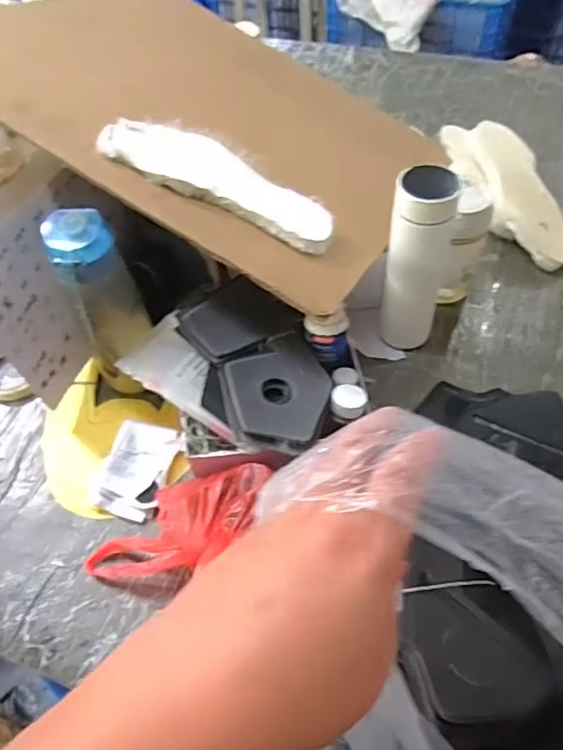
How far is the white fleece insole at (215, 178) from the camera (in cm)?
58.9
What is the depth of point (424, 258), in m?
0.597
